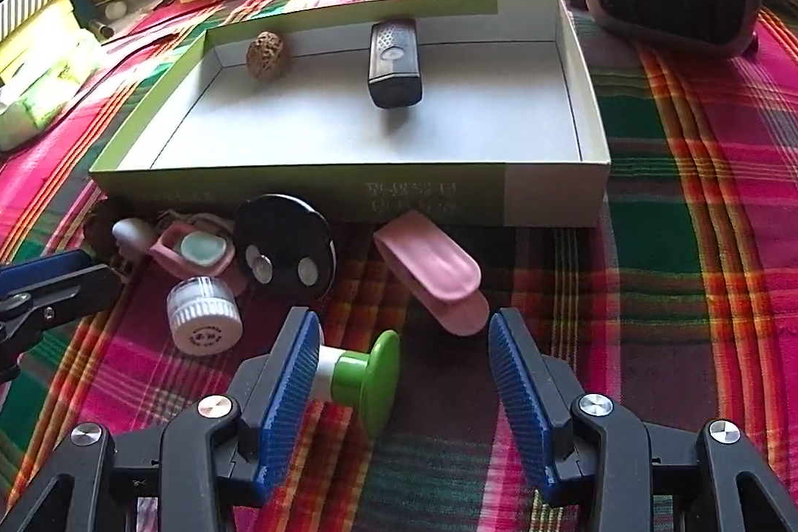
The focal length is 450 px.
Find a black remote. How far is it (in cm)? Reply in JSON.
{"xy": [394, 62], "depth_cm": 22.3}
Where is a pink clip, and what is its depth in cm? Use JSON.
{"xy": [431, 269], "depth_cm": 13.9}
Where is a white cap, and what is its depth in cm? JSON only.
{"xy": [204, 317], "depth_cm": 14.0}
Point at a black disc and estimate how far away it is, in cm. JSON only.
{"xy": [287, 243], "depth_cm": 15.9}
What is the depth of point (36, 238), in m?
0.226
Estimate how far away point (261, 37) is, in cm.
26.2
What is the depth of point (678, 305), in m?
0.136
